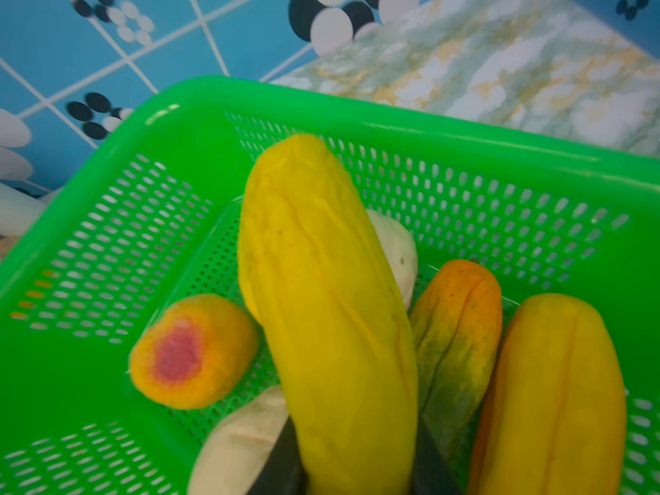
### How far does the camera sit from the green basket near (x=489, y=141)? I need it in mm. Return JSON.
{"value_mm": 127}

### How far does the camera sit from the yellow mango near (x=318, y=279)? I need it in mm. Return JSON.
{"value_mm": 67}

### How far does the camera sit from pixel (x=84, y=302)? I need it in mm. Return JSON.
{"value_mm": 215}

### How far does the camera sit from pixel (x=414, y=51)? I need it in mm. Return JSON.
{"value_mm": 307}

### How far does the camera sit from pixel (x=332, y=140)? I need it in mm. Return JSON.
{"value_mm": 169}

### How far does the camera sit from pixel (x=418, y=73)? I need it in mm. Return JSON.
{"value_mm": 291}

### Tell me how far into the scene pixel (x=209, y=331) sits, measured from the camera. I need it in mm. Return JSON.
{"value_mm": 169}

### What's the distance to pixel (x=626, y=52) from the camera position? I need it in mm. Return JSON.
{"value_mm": 237}

